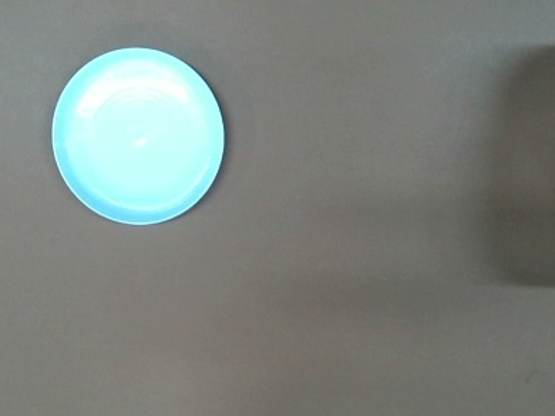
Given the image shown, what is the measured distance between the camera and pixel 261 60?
1.954ft

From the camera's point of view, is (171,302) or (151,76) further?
(171,302)

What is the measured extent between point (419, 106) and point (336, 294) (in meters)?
0.22

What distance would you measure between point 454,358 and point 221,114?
0.39m

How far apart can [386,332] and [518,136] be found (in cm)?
25.6

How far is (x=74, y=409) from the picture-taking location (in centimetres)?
63.7

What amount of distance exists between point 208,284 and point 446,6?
386mm

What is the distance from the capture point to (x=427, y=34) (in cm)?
60.1

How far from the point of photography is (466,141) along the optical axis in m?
0.62

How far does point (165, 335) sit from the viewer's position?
2.068 ft

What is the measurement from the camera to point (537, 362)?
0.66 metres

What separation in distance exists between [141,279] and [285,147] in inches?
8.69

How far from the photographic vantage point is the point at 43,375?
0.63 metres

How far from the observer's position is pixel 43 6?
0.57 metres

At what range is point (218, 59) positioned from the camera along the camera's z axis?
593 mm

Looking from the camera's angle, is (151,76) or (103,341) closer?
(151,76)

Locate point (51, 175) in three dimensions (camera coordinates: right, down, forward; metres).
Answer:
(-0.253, -0.036, 0.599)

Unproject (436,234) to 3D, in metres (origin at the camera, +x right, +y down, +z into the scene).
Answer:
(0.173, 0.030, 0.630)

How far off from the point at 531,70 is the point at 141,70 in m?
0.41

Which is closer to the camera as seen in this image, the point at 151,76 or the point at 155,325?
the point at 151,76

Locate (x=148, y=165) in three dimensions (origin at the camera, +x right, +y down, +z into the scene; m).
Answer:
(-0.142, -0.046, 0.599)
